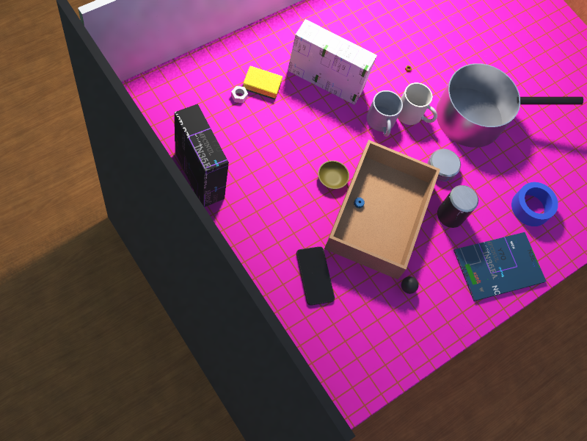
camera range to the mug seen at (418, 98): 2.0 metres
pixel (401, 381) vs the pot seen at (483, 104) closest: pixel (401, 381)
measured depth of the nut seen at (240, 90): 2.0 metres
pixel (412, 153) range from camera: 2.0 metres
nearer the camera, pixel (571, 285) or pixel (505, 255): pixel (505, 255)
